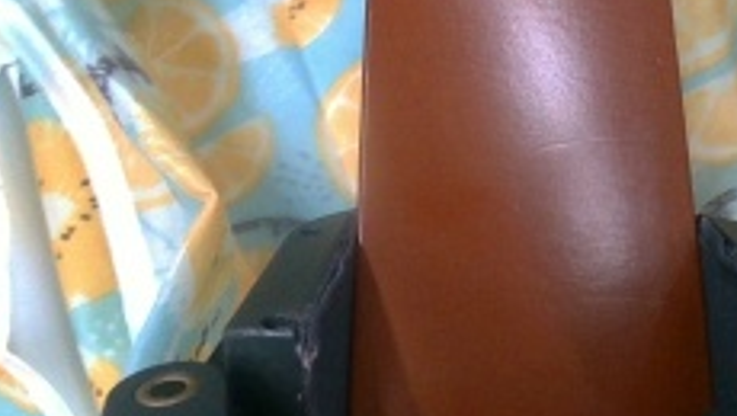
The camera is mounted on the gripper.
camera to the cloth @ column 17, row 174 distance pls
Tell me briefly. -> Estimated at 18.0 cm.
camera to the surface at column 68, row 363 distance pls
Tell me briefly. -> Estimated at 16.5 cm.
camera to the brown box @ column 523, row 251 distance pls
Tell me briefly. -> Estimated at 8.5 cm.
